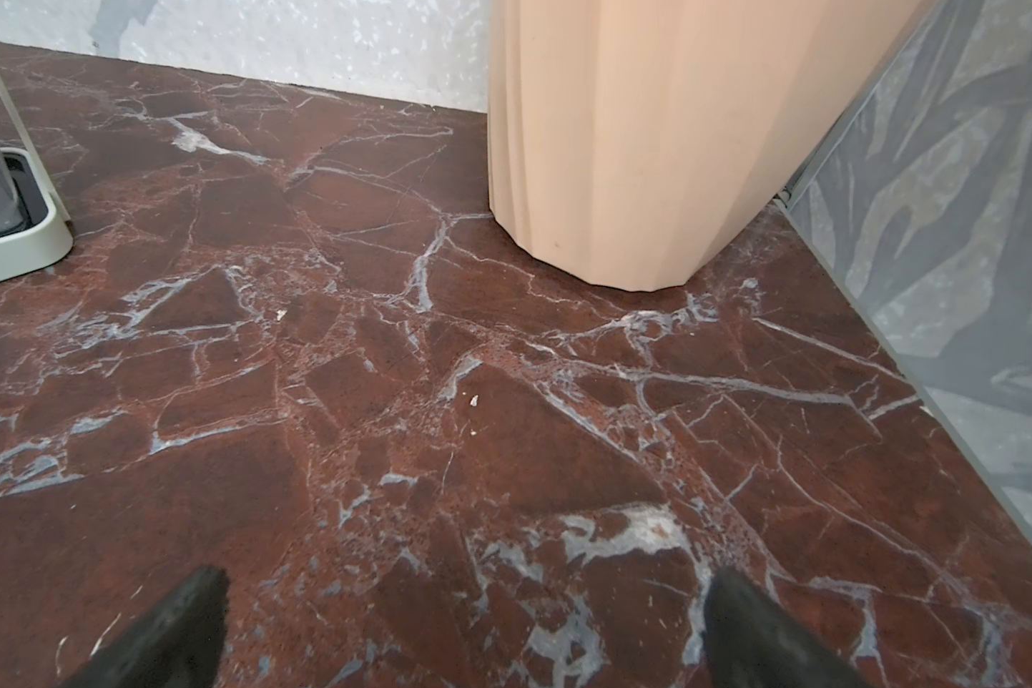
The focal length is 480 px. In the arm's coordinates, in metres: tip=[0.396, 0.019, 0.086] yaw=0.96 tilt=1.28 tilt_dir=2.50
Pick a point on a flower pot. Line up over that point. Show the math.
Flower pot: pixel (703, 11)
Going straight down, the gripper lands at: (429, 684)
Offset right in the image ≈ 0.074 m
Offset up in the image ≈ 0.156 m
Image right, in the arm's axes = (cos(yaw), sin(yaw)) = (cos(0.96), sin(0.96)) = (0.574, 0.819)
Image up, in the arm's axes = (-sin(yaw), cos(yaw)) = (-0.819, 0.574)
Move = offset right * image right + offset up * image up = 0.074 * (0.574, 0.819) + 0.156 * (-0.819, 0.574) = (-0.085, 0.150) m
New position = tip + move = (0.396, 0.019) + (-0.085, 0.150) = (0.311, 0.169) m
Length of the move = sqrt((-0.085)^2 + 0.150^2) = 0.172 m
Lined up already (within 0.02 m)? 0.172 >= 0.02, so no
